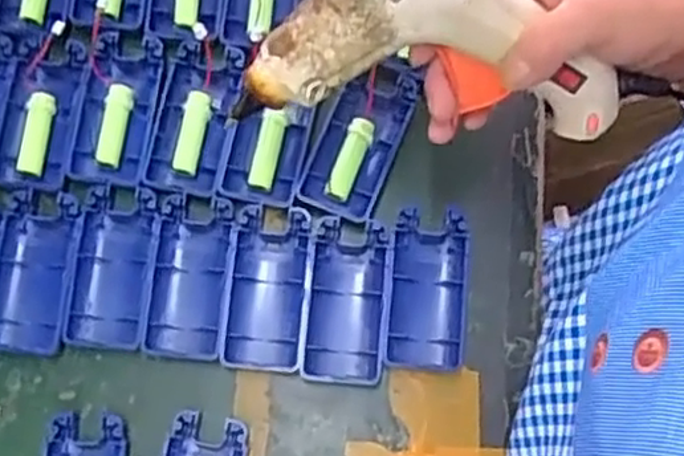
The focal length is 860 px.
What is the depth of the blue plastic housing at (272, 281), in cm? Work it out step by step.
Opposite edges: (277, 211), (259, 370)
True span ≈ 9.2 cm
Span in pixels = √((277 − 259)² + (370 − 211)²) = 160 px
Depth = focal length × true span / span in pixels = 860 × 9.2 / 160 = 49.4 cm
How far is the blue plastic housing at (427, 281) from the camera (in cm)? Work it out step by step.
Opposite edges: (448, 209), (439, 371)
True span ≈ 9.3 cm
Span in pixels = √((448 − 439)² + (371 − 209)²) = 162 px
Depth = focal length × true span / span in pixels = 860 × 9.3 / 162 = 49.4 cm
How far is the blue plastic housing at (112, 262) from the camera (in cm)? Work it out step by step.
Opposite edges: (136, 194), (113, 351)
True span ≈ 9.2 cm
Span in pixels = √((136 − 113)² + (351 − 194)²) = 159 px
Depth = focal length × true span / span in pixels = 860 × 9.2 / 159 = 49.8 cm
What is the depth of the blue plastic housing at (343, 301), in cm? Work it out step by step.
Opposite edges: (368, 223), (349, 385)
True span ≈ 9.3 cm
Span in pixels = √((368 − 349)² + (385 − 223)²) = 163 px
Depth = focal length × true span / span in pixels = 860 × 9.3 / 163 = 49.1 cm
